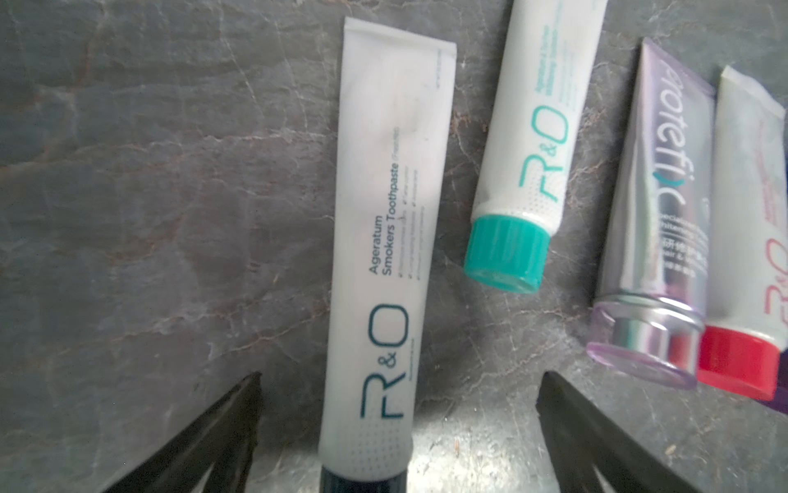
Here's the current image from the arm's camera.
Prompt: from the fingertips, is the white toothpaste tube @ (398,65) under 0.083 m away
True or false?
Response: False

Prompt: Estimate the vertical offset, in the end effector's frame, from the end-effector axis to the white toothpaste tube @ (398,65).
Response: Up 0.097 m

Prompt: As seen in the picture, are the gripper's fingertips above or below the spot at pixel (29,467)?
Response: Above

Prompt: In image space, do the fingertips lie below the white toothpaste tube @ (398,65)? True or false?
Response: True

